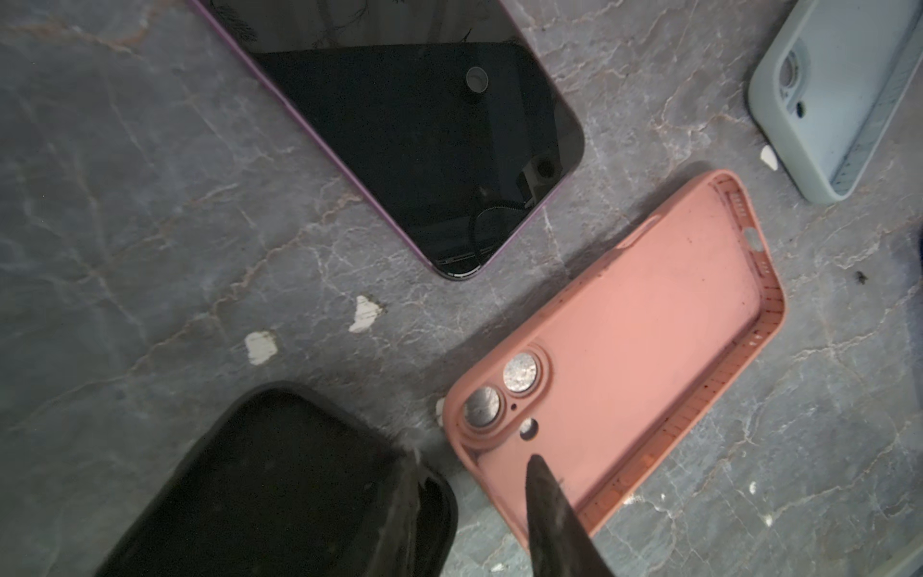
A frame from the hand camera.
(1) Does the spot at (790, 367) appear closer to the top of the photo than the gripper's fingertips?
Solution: yes
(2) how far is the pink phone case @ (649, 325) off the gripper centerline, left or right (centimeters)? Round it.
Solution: right by 7 centimeters
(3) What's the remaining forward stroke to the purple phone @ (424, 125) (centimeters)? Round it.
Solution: 5 centimeters
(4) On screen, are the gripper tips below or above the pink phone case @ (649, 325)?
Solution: below
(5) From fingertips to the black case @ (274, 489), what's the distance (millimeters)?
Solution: 55 millimeters
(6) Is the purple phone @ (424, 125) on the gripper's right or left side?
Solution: left
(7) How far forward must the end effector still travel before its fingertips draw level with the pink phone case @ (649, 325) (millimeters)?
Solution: 48 millimeters
